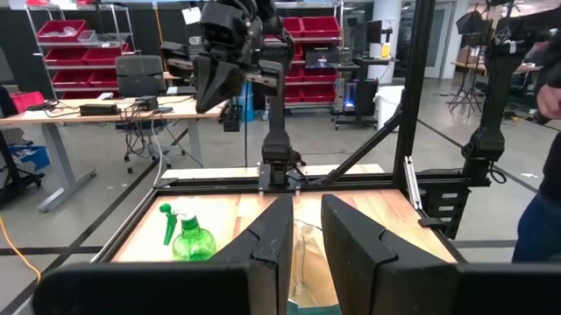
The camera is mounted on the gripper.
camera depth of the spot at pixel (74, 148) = 3.528 meters.
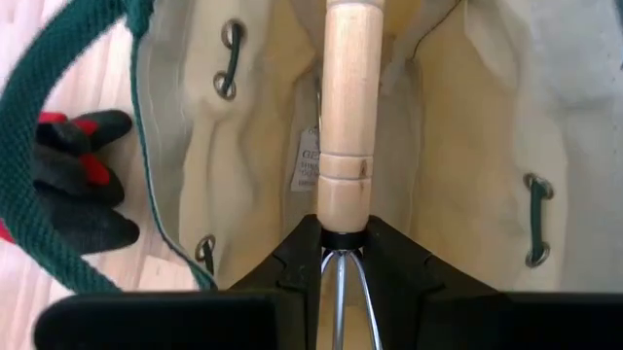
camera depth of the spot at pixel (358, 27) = 0.089 meters.
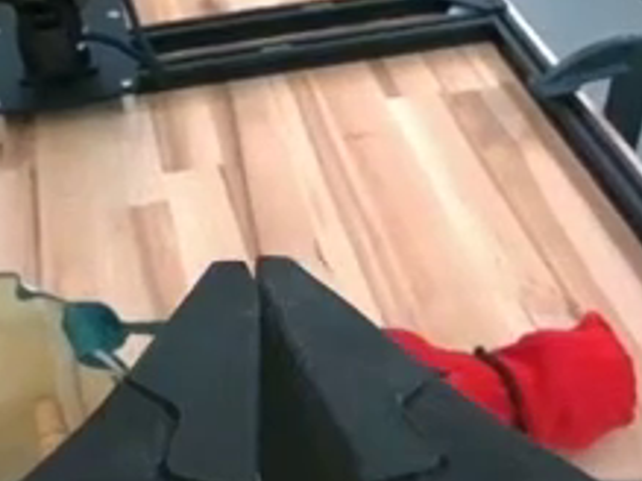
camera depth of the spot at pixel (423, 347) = 0.517 meters.
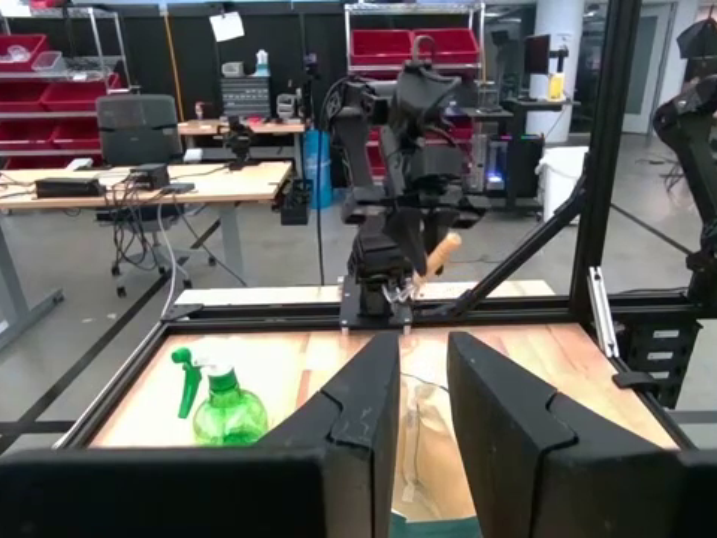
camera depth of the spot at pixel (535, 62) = 3.622 meters.
